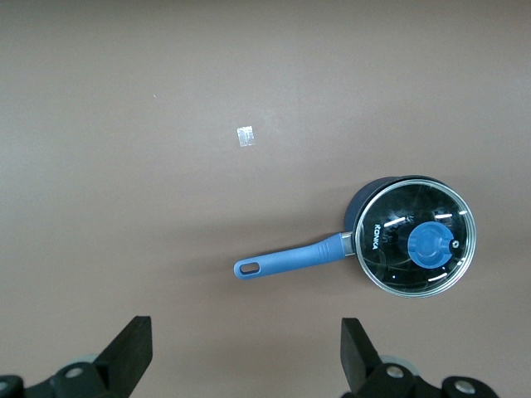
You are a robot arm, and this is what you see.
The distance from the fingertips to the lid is thirty-two centimetres.
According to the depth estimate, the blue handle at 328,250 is forty-six centimetres from the camera.
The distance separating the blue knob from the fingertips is thirty-three centimetres.
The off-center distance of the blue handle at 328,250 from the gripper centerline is ten centimetres right.
